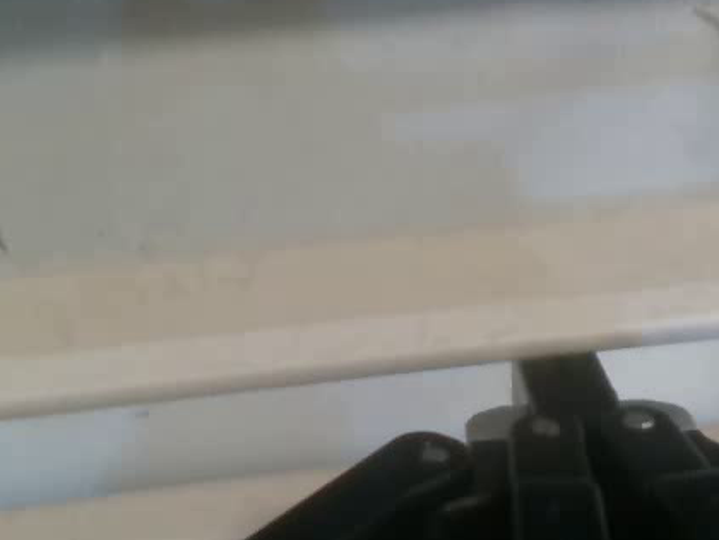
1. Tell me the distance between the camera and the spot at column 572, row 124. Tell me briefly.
365 millimetres from the camera.
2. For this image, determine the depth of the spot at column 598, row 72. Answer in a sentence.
I'd say 371 millimetres.
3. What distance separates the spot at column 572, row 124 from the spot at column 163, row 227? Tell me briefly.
Around 148 millimetres.
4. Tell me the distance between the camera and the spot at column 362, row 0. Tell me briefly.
381 millimetres or so.
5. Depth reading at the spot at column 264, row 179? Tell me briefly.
Close to 360 millimetres.
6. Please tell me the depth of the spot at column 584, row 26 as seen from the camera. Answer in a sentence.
It's about 378 millimetres away.
